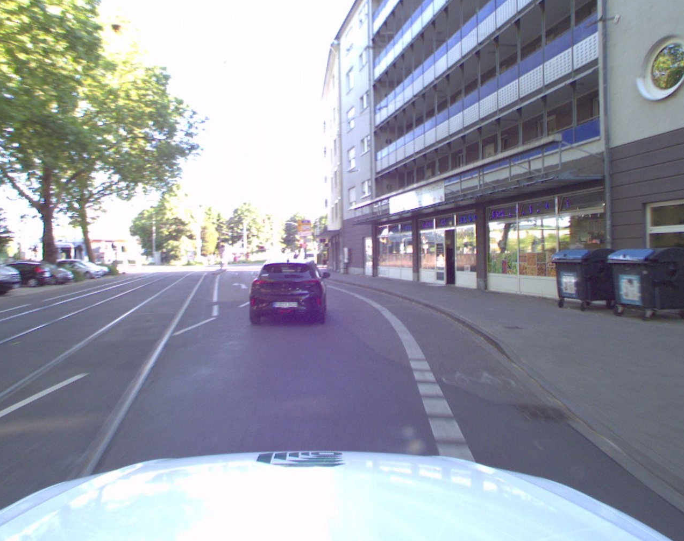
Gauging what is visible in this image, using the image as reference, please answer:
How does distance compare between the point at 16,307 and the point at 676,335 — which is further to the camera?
the point at 16,307

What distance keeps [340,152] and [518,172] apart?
78.7ft

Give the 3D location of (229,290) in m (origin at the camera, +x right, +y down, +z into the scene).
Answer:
(-5.35, 0.89, 23.86)

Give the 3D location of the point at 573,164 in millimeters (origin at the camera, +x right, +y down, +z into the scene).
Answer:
(6135, -2832, 14648)

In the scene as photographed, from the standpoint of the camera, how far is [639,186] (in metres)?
12.6

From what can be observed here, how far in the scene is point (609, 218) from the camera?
43.7 feet

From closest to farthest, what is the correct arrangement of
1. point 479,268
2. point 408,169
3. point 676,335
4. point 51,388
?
point 51,388
point 676,335
point 479,268
point 408,169

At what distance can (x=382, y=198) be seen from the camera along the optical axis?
26.1 m

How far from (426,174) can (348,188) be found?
13967 millimetres

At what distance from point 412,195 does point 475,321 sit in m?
11.9

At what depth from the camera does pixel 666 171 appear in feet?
39.0

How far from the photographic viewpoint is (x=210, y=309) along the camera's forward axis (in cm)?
1492

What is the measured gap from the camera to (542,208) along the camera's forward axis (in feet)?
58.2

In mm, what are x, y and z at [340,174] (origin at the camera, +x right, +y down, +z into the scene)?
(-319, -7298, 39777)

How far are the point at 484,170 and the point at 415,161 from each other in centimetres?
924

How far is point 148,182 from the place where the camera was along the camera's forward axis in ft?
156

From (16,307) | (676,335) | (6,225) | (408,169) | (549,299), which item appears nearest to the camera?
(676,335)

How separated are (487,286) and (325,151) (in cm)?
3999

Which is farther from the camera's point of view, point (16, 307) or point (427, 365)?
point (16, 307)

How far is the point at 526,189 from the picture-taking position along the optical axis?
15620 millimetres

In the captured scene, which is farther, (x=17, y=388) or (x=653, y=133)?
(x=653, y=133)

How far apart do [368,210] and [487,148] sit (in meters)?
11.5

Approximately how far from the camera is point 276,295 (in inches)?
432
